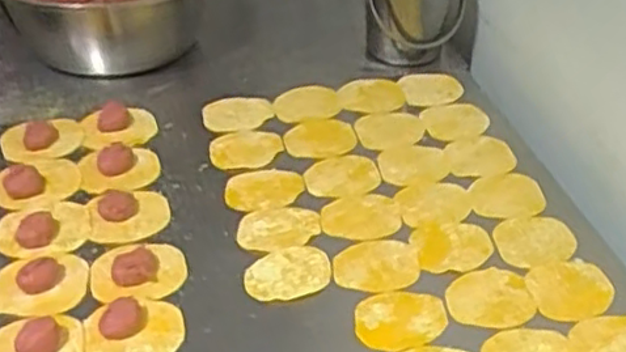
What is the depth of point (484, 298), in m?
0.732
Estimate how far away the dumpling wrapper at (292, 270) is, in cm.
73.8
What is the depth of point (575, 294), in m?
0.746
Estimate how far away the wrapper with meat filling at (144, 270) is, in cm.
70.8
